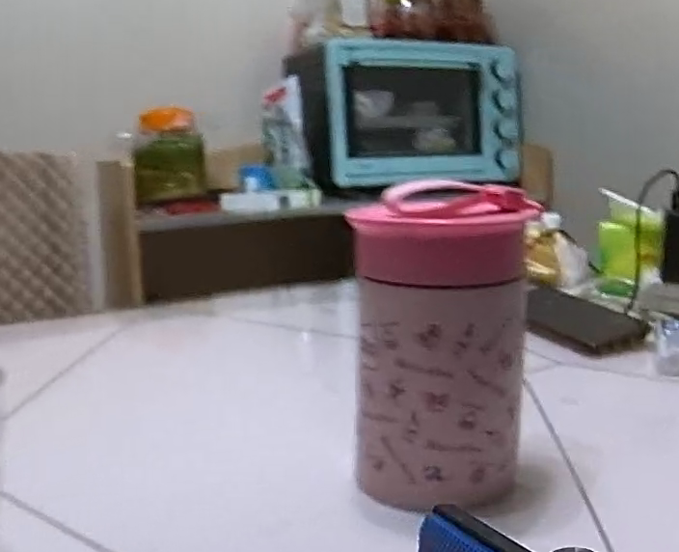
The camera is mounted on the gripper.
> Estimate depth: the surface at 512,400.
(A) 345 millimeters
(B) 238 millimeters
A
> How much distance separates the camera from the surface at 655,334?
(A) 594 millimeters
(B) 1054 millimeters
A
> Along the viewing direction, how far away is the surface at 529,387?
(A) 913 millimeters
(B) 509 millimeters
B
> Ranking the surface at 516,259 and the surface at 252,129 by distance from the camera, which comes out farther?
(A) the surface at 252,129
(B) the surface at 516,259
A
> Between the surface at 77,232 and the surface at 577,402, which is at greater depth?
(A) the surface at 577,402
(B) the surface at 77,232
B
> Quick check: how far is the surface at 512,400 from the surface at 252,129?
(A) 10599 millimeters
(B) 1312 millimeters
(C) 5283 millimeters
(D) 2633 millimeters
B
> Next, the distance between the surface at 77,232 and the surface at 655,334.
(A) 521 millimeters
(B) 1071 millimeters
B
